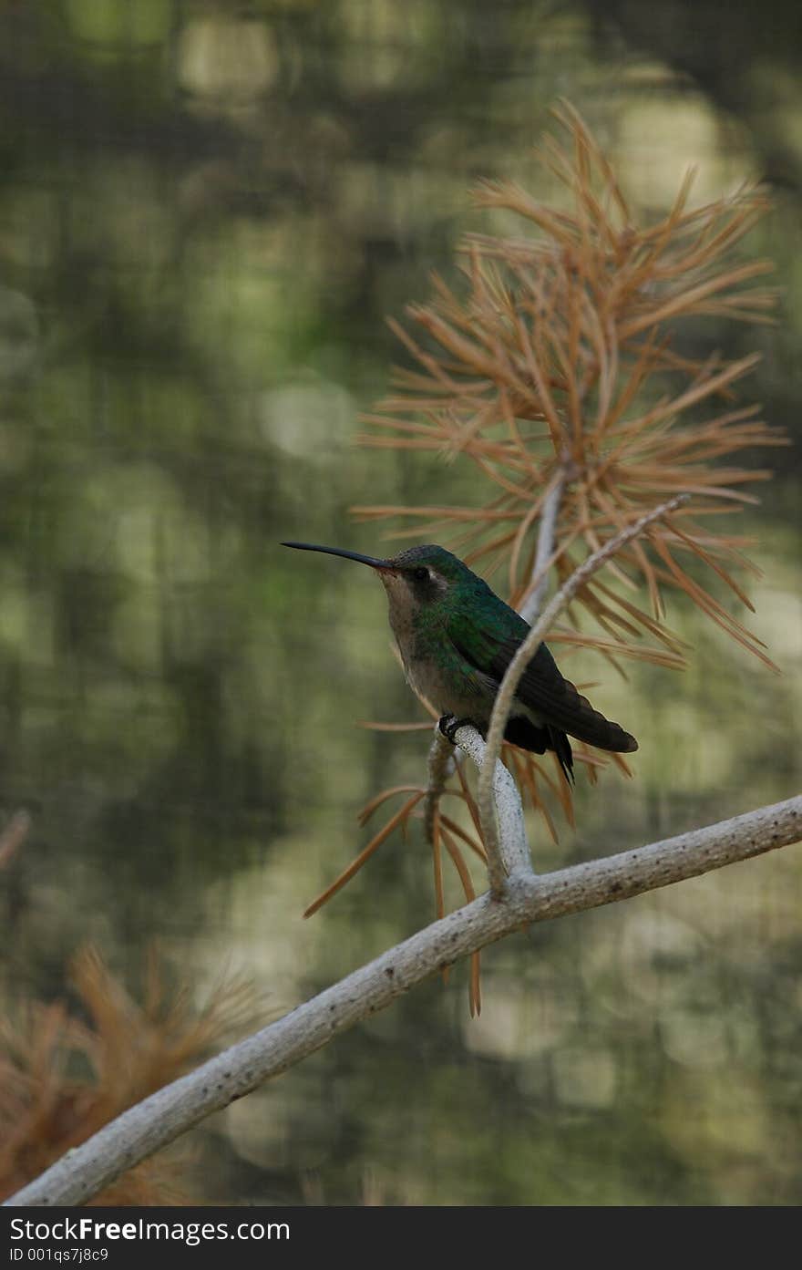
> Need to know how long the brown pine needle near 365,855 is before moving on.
3.7 centimeters
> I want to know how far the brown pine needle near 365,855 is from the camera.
43.5 centimeters
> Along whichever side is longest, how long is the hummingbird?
10.0 centimeters
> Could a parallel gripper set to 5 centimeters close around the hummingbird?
yes
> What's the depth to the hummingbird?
49.8 centimeters
